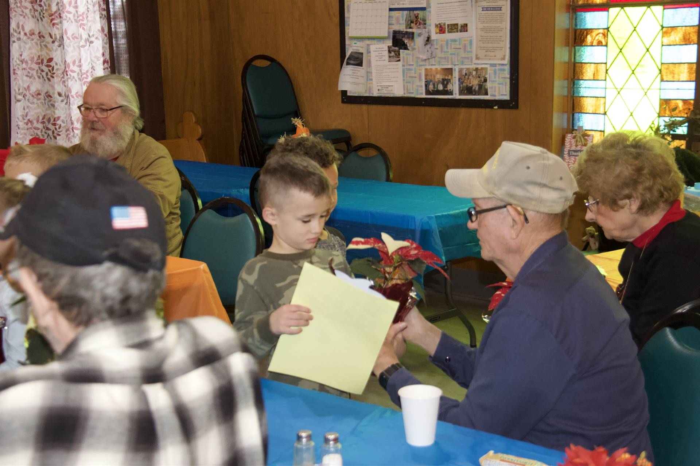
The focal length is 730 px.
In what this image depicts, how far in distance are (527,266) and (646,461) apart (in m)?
0.56

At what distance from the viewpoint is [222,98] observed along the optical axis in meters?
6.50

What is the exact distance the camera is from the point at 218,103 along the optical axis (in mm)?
6516

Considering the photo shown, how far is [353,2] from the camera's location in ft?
17.9

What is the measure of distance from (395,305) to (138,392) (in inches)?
28.0

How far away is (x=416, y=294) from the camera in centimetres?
163

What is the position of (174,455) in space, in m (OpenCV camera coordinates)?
(-0.20, 0.25, 0.83)

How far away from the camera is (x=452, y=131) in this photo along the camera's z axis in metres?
5.16

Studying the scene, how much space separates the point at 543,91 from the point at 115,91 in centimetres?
264

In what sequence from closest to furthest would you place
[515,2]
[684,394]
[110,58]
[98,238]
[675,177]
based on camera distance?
[98,238] → [684,394] → [675,177] → [515,2] → [110,58]

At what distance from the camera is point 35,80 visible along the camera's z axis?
5211 mm

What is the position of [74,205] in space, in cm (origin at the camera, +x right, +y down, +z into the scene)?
(-30, -3, 79)

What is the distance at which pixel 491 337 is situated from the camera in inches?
56.3

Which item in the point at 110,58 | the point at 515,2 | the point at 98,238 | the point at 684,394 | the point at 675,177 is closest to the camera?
the point at 98,238

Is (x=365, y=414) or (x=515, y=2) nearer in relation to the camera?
(x=365, y=414)

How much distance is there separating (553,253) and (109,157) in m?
2.45

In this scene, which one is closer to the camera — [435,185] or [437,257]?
[437,257]

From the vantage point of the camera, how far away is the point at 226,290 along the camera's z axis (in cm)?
318

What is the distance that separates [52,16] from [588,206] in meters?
4.33

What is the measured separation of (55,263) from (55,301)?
0.15ft

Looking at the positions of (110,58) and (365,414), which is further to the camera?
(110,58)

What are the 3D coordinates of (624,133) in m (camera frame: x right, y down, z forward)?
(0.88, -0.32, 2.32)

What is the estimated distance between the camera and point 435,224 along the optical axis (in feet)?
12.2
